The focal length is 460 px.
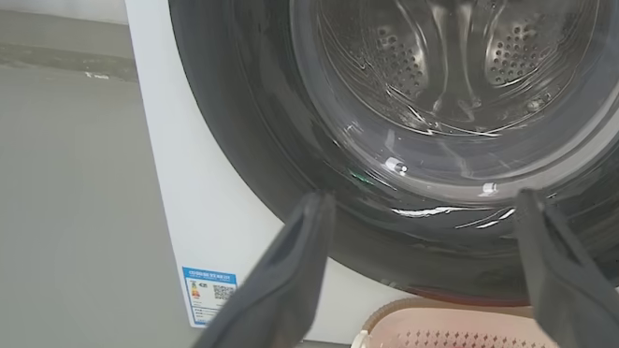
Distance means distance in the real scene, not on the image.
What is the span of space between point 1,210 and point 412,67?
87.1cm

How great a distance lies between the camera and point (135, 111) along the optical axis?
1.307m

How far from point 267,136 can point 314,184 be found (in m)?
0.065

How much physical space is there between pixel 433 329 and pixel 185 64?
42.3cm

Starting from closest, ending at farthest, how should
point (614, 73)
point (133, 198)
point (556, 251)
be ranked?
point (556, 251) → point (614, 73) → point (133, 198)

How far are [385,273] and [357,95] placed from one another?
195 mm

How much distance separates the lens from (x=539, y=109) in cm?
43.2

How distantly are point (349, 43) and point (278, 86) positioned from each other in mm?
83

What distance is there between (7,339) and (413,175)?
0.635 m

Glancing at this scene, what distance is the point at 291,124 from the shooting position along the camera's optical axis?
1.519 ft

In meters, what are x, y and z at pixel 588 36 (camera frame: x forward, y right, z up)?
(0.379, 0.260, 0.131)

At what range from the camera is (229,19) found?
42.1 cm

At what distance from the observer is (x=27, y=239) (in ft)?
3.023

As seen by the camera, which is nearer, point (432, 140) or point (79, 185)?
point (432, 140)

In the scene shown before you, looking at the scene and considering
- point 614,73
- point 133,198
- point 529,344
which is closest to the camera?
point 614,73

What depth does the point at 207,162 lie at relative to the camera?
0.538 m

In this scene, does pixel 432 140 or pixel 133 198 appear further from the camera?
pixel 133 198

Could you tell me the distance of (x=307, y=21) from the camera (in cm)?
44.4

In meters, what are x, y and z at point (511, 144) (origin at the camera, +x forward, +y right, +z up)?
(0.454, 0.215, 0.030)

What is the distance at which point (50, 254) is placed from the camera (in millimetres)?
883

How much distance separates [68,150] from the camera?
3.808 ft

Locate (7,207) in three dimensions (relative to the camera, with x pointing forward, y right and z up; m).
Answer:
(1.000, -0.556, -0.062)
